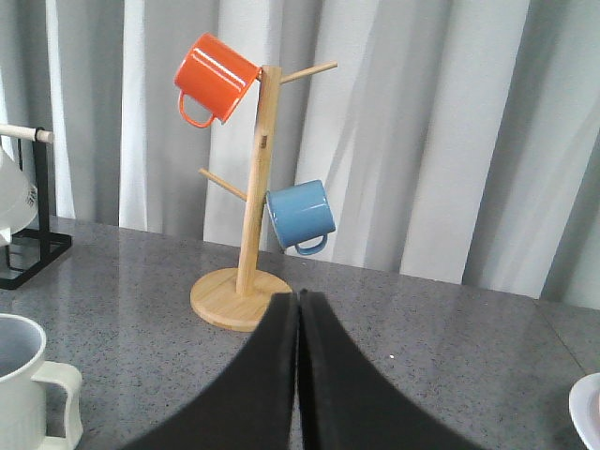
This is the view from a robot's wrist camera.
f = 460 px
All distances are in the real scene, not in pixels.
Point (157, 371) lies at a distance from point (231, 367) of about 0.412 meters.
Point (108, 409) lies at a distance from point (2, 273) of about 0.267 meters.
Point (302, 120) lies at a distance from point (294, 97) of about 0.034 meters.
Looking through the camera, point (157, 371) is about 0.449 meters away.
